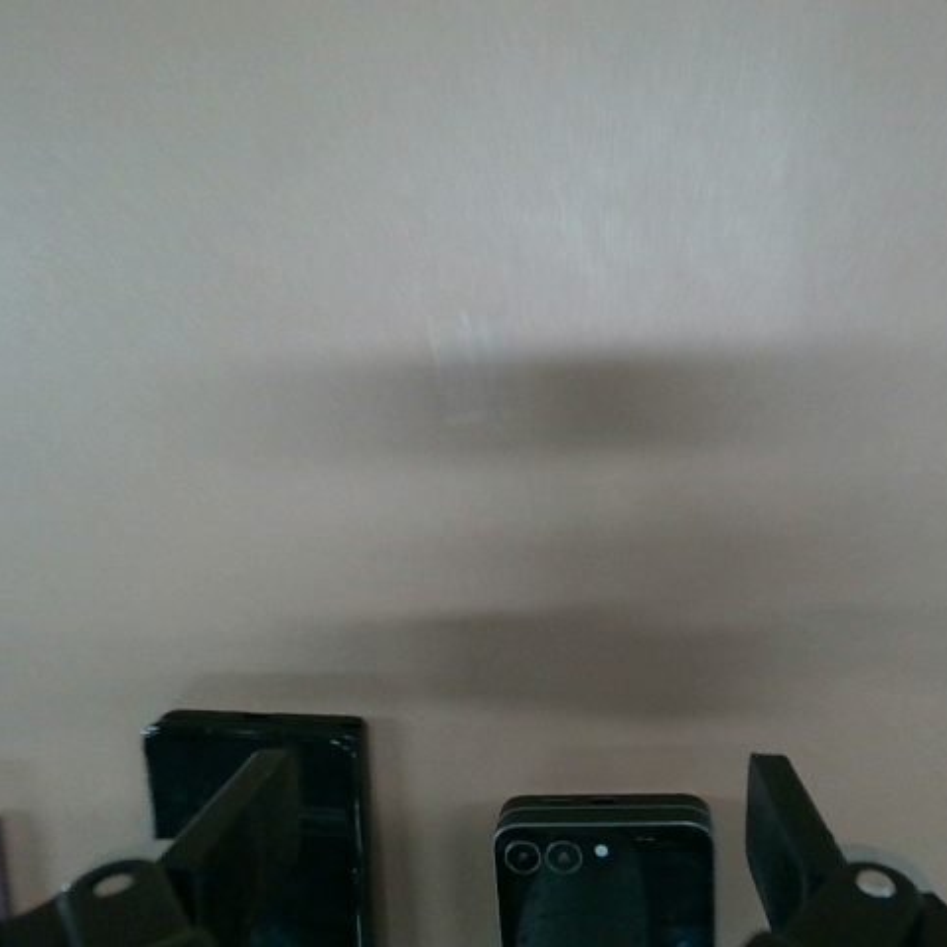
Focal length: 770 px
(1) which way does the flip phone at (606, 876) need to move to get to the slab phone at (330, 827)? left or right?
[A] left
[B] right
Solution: A
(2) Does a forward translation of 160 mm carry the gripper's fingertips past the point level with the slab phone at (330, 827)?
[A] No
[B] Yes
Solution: B
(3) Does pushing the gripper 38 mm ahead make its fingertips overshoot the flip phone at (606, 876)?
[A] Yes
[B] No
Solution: B
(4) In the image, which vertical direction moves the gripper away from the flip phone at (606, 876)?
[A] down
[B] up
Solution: B
